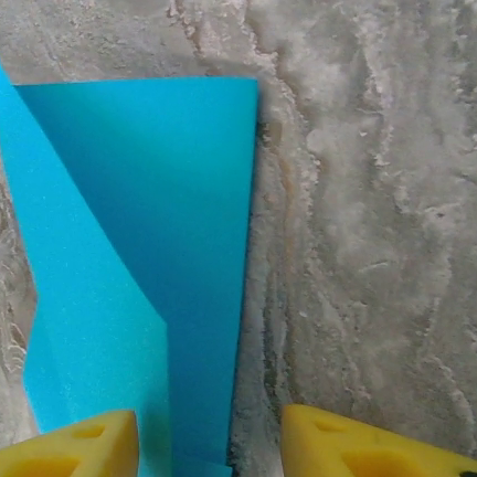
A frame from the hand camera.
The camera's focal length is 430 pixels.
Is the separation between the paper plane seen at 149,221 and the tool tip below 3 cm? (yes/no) No.
